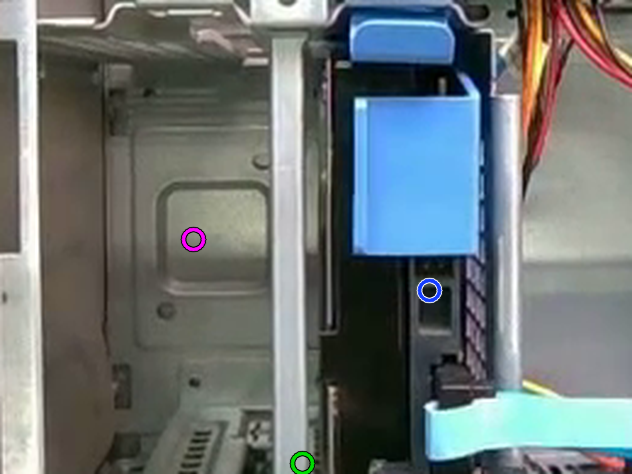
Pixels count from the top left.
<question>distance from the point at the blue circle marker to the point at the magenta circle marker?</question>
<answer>161mm</answer>
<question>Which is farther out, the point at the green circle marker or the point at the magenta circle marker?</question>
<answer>the point at the magenta circle marker</answer>
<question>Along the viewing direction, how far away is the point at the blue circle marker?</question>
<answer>165mm</answer>
